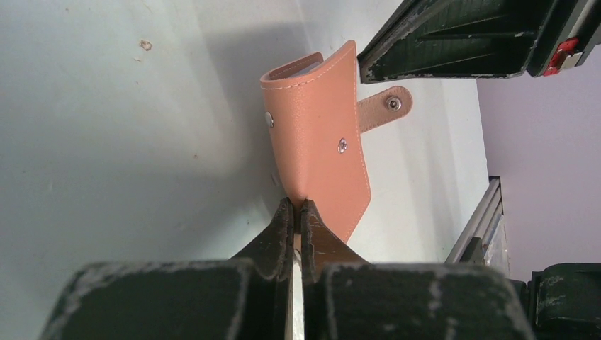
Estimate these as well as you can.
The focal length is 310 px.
[INFO] the surface at (83,88) depth value: 10 centimetres.
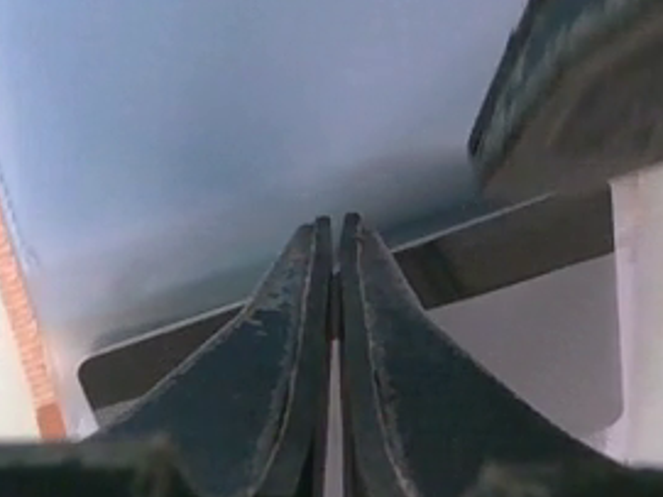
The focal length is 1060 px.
[INFO] the surface at (194,177) depth value: 15 centimetres.
